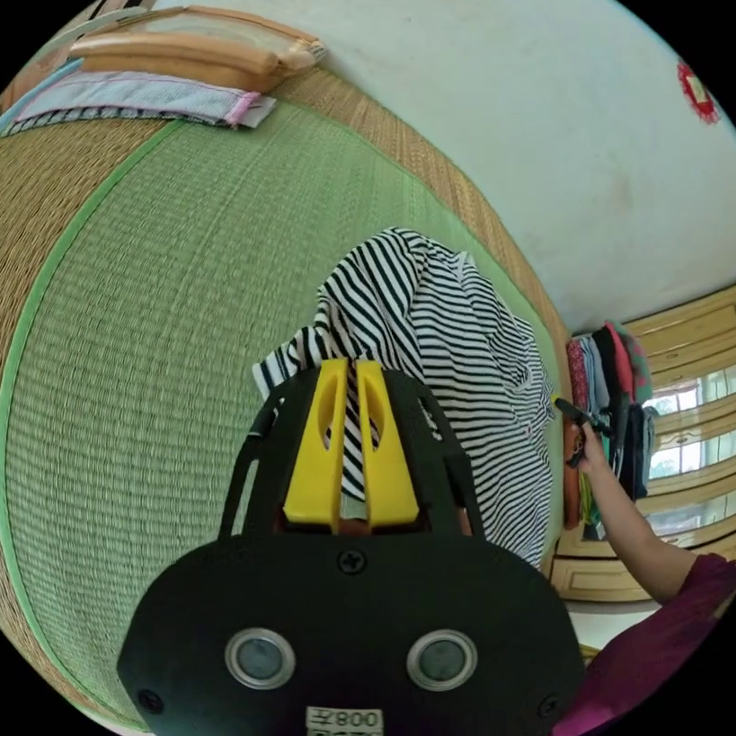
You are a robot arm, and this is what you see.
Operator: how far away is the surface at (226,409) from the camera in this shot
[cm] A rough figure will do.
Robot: It's 17 centimeters away.
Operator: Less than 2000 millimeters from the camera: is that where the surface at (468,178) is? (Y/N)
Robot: Y
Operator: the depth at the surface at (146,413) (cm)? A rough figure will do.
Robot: The surface at (146,413) sits about 13 centimeters away.
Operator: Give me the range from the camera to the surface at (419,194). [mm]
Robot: The surface at (419,194) sits about 439 millimeters away.
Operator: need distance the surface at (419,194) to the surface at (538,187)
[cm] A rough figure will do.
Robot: roughly 68 centimeters
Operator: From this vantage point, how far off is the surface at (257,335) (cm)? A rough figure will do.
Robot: Estimated at 20 centimeters.
